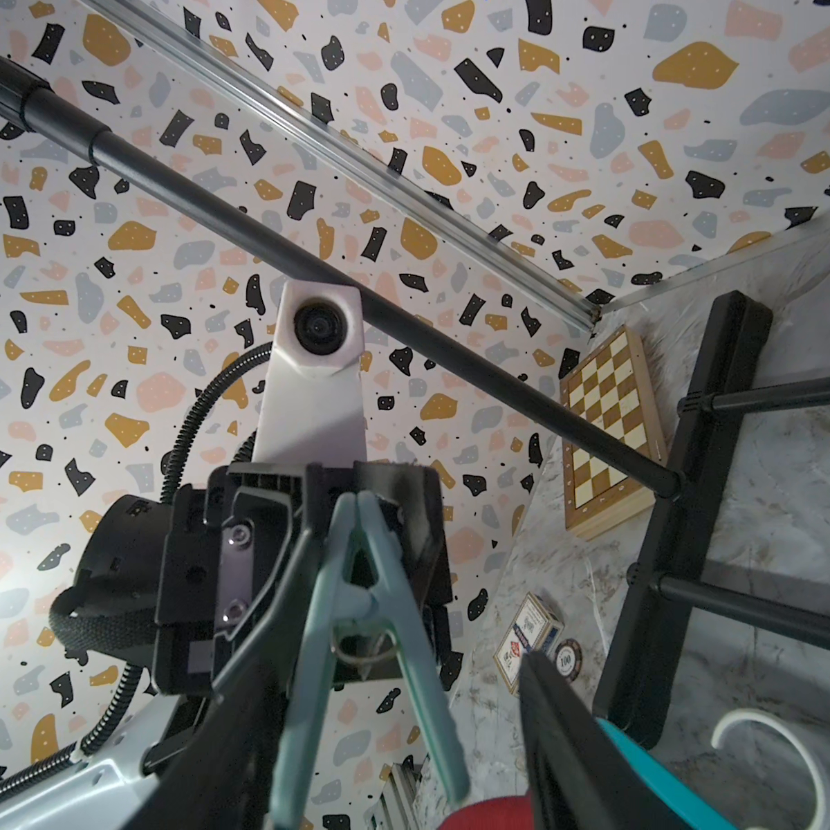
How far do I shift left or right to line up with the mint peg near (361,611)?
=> left by 0.8cm
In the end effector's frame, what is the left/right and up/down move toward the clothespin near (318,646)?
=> left by 1.6cm; up by 0.9cm
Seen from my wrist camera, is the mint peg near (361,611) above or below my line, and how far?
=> up by 1.2cm
